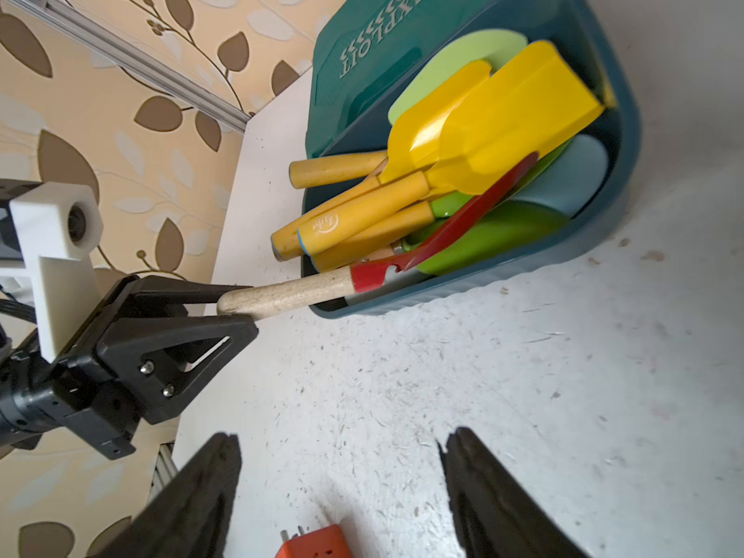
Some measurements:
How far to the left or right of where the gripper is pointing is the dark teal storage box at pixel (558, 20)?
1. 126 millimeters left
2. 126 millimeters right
2

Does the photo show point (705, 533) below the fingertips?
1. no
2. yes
2

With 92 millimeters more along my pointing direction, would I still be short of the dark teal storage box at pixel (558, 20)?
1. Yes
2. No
1

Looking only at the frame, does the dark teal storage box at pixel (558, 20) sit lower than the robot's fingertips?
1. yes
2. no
2

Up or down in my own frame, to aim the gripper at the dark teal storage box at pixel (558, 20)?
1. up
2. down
1

